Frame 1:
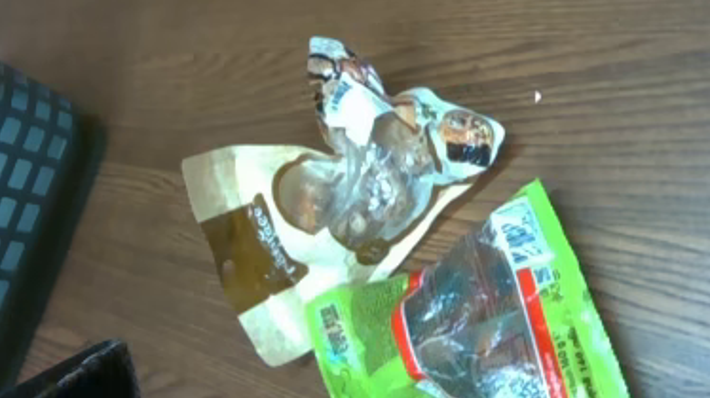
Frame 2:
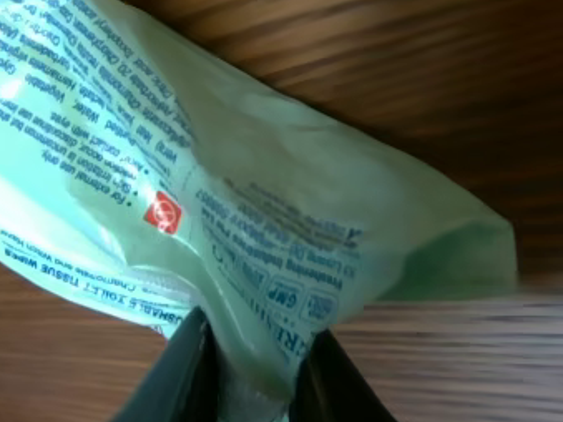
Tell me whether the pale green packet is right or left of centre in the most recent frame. Left.
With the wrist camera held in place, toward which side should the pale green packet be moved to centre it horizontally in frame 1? Left.
